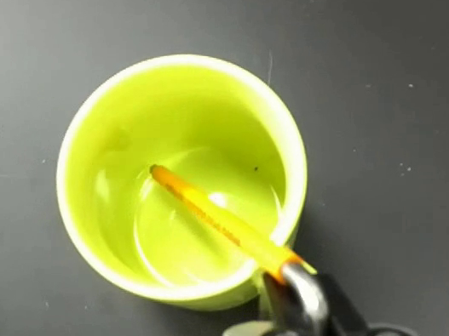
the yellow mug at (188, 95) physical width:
9 centimetres
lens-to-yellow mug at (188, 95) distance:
24 centimetres
